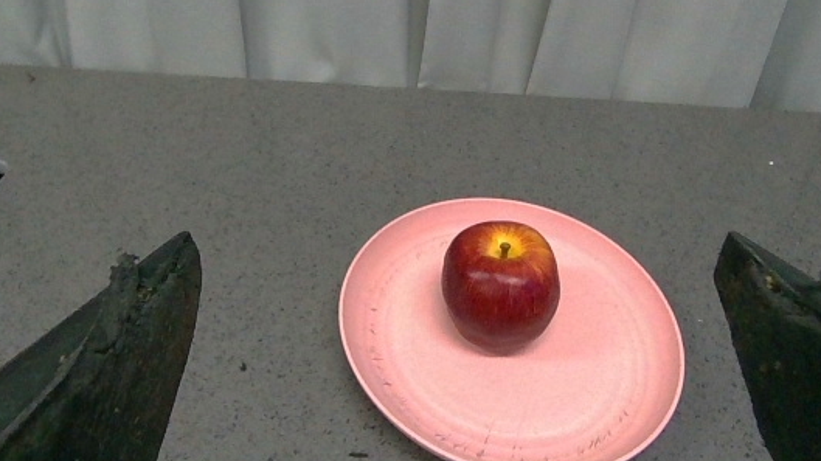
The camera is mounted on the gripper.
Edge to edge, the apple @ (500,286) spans 2.9 in.
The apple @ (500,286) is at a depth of 14.8 in.
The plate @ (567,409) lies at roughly 15.1 in from the camera.
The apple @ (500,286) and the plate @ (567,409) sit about 3.5 in from each other.
